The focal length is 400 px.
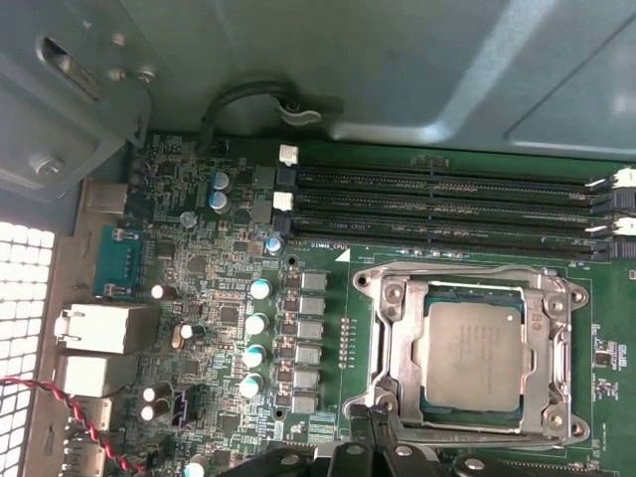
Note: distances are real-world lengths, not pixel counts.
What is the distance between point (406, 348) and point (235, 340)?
0.244 feet

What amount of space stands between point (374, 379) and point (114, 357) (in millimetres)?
105

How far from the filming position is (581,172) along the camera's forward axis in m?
0.18

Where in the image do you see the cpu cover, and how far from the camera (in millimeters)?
(397, 338), 166 millimeters

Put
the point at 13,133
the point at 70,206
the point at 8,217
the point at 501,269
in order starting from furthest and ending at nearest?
the point at 501,269 → the point at 70,206 → the point at 8,217 → the point at 13,133

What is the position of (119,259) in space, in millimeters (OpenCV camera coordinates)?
(-88, 8, 175)

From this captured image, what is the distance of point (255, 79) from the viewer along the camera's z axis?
5.66 inches

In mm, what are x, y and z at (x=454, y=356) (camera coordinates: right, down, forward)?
(56, 47, 162)

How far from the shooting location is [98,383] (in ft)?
0.48

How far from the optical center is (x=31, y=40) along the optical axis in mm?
93

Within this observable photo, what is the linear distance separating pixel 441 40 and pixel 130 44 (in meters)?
0.09

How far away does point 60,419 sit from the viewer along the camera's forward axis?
0.15m

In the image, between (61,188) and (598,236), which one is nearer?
(61,188)

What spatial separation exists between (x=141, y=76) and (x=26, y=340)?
0.10m

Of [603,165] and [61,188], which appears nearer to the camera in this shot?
[61,188]

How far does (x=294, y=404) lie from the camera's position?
164 mm

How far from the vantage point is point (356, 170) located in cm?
18.0

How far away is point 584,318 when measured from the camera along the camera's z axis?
171 millimetres
